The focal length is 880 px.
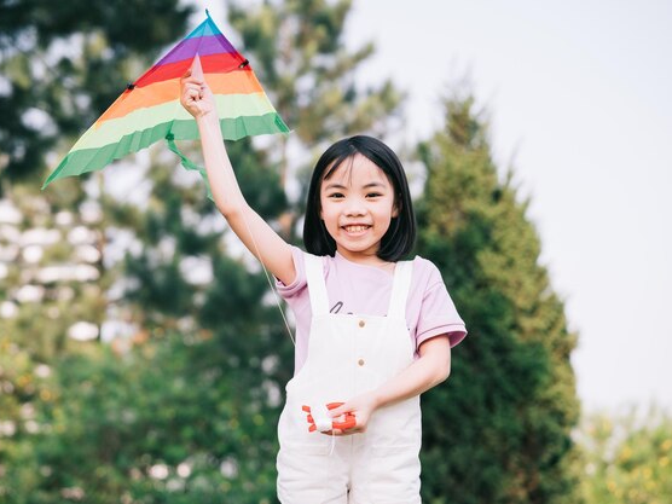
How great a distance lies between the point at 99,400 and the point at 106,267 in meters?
5.48

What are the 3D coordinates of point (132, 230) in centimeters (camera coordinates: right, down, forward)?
(-297, -32, 1279)

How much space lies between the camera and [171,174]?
12.3m

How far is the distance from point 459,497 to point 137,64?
4.85 m

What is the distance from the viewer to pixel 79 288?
13859 mm

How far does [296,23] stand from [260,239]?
30.7 feet

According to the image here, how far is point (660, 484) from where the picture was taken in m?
6.98

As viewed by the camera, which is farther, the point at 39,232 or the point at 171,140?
the point at 39,232

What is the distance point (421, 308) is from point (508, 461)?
3.23 m

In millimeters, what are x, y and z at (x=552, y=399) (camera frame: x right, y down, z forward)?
(1215, 826, 4956)

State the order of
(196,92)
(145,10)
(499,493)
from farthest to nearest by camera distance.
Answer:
(145,10) → (499,493) → (196,92)

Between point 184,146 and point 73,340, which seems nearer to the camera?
point 184,146

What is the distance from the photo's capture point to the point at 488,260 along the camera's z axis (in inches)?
195

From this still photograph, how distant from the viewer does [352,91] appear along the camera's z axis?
1079 centimetres

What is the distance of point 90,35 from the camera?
7044 mm

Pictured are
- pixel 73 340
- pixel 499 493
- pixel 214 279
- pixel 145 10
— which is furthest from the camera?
pixel 73 340

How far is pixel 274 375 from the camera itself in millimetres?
7593

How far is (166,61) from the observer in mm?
2116

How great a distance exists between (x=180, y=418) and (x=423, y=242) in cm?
372

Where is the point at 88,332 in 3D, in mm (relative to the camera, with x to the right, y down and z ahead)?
(-3959, 1297, 14041)

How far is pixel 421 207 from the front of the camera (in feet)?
17.1

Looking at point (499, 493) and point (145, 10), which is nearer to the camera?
point (499, 493)

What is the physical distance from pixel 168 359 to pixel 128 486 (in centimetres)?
150
